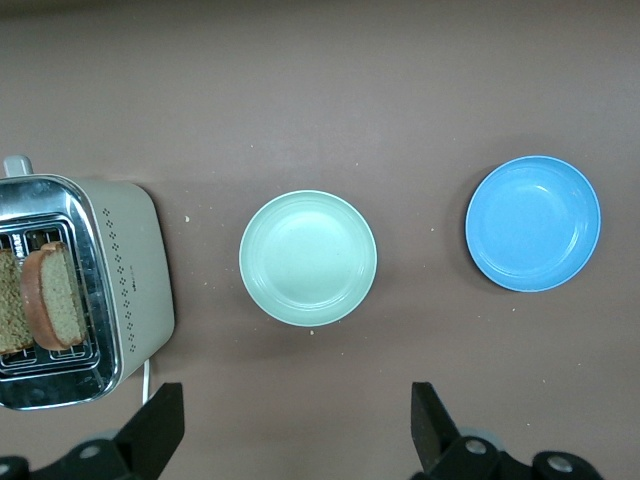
> Moving sideways, through which edge could the toaster leave the frame only after the longer trip: right or left?
a. right b. left
a.
> Suppose the toaster stays put and the gripper edges left from the camera's view. Does the gap between them shrink?
a. no b. yes
b.
